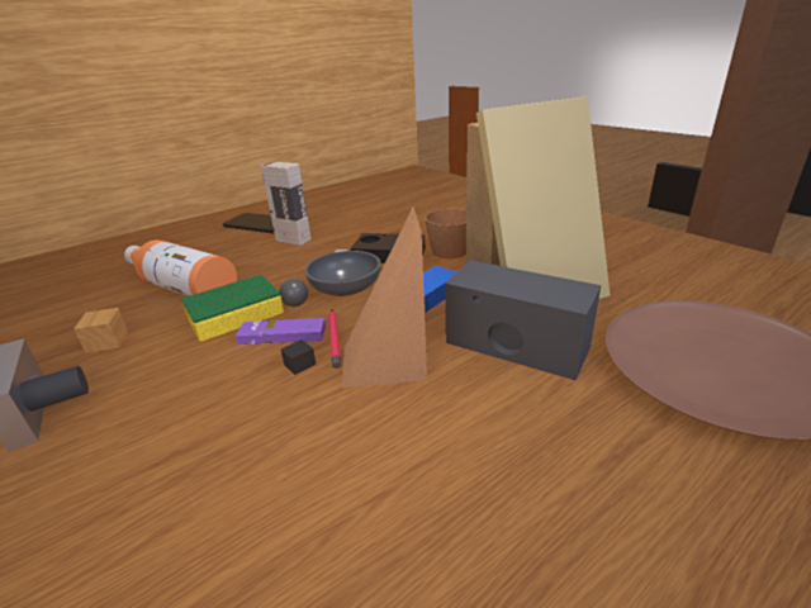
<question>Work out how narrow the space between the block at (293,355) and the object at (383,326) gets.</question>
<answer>1.2 inches.</answer>
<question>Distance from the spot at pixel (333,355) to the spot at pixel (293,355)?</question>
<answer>1.8 inches.</answer>
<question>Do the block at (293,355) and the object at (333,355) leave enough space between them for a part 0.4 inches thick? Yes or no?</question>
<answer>Yes.</answer>
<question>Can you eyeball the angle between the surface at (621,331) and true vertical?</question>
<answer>68°.</answer>
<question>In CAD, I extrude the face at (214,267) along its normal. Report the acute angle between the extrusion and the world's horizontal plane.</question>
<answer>0°.</answer>
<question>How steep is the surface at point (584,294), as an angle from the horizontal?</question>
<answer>0°.</answer>
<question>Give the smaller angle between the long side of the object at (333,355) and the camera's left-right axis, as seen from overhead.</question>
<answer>80°.</answer>
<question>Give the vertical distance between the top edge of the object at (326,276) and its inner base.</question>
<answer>1.4 inches.</answer>
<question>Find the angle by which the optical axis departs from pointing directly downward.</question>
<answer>60°.</answer>
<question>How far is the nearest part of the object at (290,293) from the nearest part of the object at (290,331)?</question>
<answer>1.7 inches.</answer>
